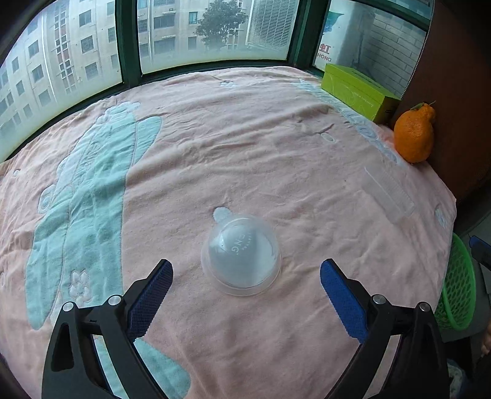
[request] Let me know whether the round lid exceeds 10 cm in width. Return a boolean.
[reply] False
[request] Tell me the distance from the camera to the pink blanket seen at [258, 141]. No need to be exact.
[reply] About 25 cm
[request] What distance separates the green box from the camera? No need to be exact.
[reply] About 36 cm
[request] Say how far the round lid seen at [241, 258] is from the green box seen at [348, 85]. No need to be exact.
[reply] About 51 cm
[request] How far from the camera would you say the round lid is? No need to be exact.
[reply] About 16 cm
